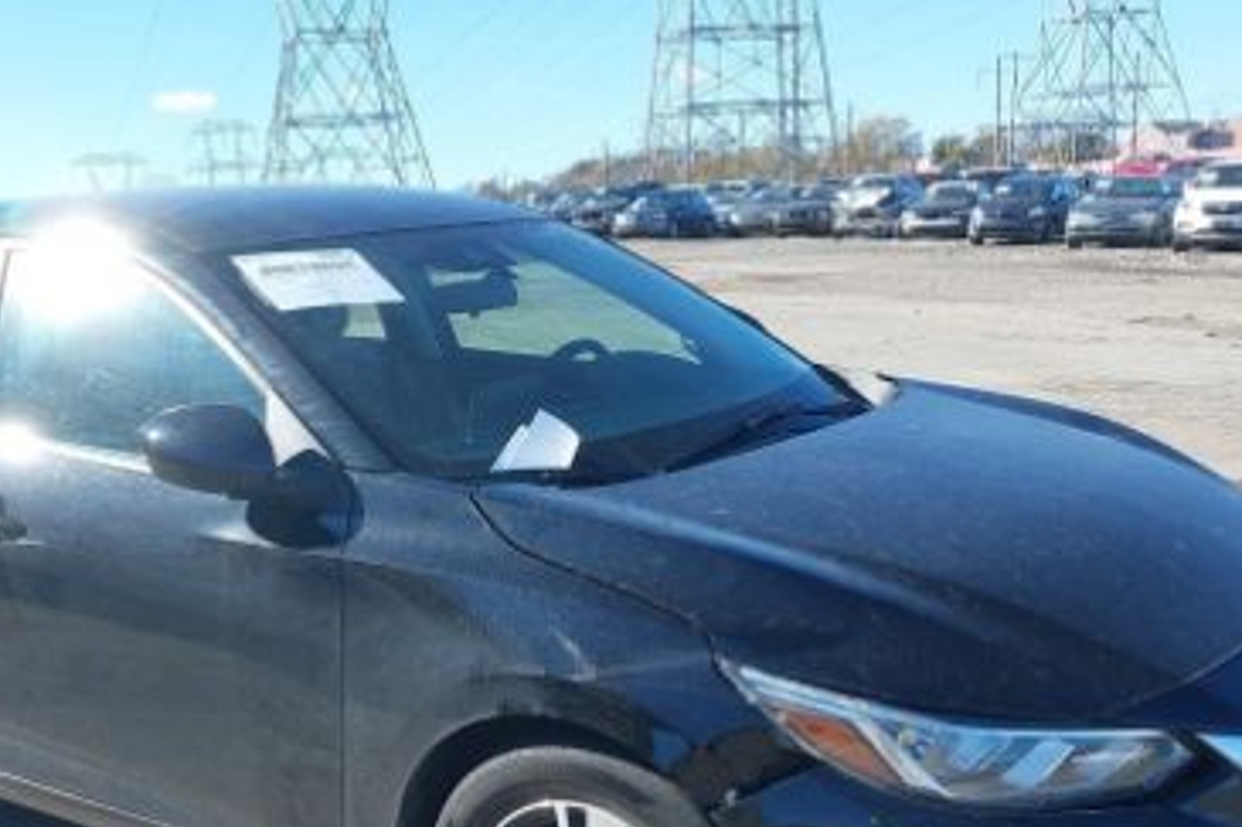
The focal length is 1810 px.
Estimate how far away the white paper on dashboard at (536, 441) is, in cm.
377.0
